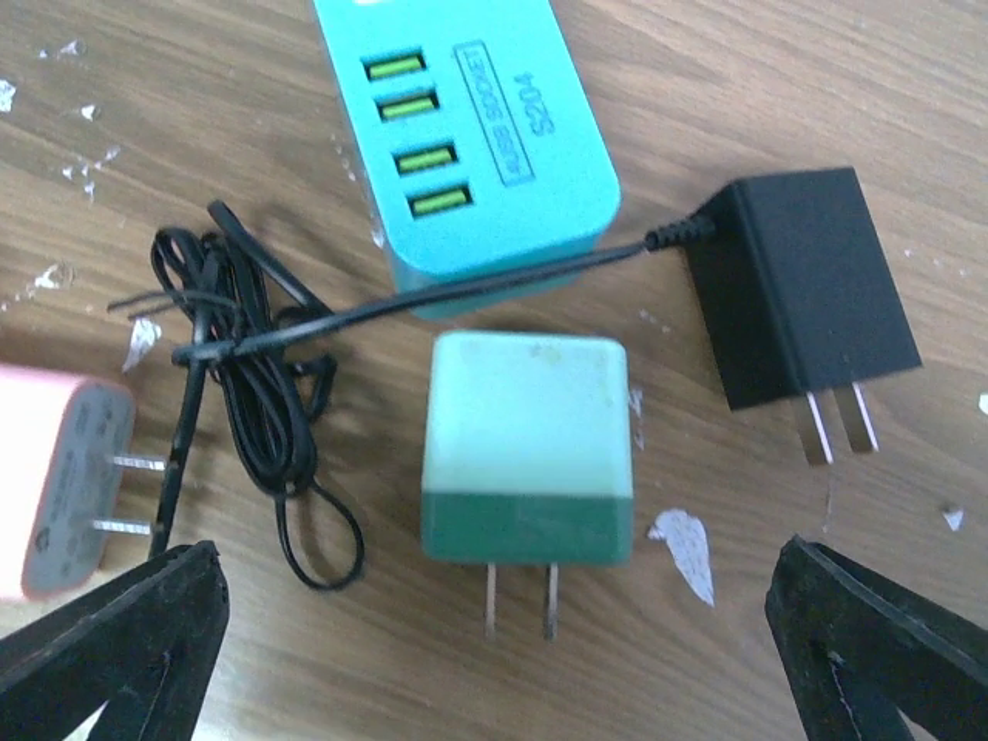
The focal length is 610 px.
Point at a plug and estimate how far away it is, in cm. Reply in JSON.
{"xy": [803, 284], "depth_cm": 12.7}
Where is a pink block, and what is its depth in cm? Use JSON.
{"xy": [54, 487], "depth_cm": 10.7}
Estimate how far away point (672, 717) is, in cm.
13.4
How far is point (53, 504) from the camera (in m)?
0.11
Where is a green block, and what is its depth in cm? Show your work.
Pixel: (528, 448)
Endpoints: (421, 480), (633, 490)
Size in the image = √((633 − 421)² + (490 − 480)²) = 212 px
True size ≈ 4.0 cm
Distance = focal length × true size ÷ size in the image = 610 × 4.0 ÷ 212 = 11.5 cm
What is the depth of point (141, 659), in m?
0.07
